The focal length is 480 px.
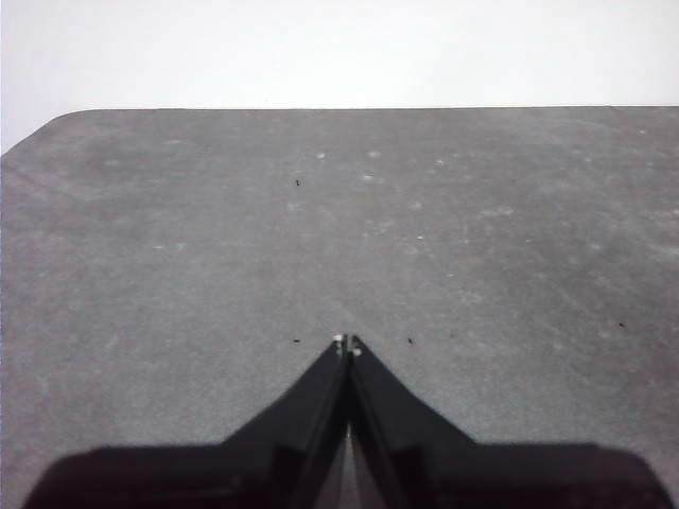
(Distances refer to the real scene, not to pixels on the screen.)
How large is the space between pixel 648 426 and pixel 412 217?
25.3 centimetres

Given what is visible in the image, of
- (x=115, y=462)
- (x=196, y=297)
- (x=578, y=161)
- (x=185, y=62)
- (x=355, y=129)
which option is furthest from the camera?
(x=185, y=62)

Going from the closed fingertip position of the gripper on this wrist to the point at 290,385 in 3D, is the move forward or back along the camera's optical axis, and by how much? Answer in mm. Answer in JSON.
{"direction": "forward", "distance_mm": 144}

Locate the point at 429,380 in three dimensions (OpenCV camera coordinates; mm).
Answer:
(48, 73, 283)

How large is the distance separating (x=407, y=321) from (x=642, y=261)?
0.217 metres

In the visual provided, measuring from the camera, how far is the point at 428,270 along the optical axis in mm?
379

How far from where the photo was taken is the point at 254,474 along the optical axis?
0.174 feet

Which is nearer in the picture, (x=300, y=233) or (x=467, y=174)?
(x=300, y=233)

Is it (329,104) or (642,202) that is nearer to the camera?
(642,202)

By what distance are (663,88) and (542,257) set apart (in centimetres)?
58.0

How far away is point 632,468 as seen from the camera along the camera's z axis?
0.054m

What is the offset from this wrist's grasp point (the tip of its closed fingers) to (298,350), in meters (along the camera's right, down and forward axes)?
(-0.030, 0.033, 0.168)

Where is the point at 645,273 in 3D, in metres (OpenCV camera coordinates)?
(0.235, 0.014, 0.382)

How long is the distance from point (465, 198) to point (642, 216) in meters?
0.167

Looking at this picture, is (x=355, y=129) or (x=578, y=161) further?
(x=355, y=129)

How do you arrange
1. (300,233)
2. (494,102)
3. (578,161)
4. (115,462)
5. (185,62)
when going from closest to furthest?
(115,462)
(300,233)
(578,161)
(185,62)
(494,102)

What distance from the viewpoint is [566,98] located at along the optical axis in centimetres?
77.5

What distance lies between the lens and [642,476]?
5.3 centimetres

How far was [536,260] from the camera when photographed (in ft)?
1.292

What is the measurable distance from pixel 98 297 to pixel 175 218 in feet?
0.395

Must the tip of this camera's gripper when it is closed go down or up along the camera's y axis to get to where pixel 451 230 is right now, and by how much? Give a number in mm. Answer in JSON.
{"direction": "up", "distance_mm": 49}

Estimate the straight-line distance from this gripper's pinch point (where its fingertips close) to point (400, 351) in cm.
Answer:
17.6

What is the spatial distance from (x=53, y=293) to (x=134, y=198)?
6.07 inches

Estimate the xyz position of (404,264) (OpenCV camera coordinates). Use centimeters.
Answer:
(4.6, 0.7, 38.6)

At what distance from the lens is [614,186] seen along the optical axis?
0.522 m

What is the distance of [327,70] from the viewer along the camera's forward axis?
0.728 m

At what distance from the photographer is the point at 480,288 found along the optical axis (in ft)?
1.180
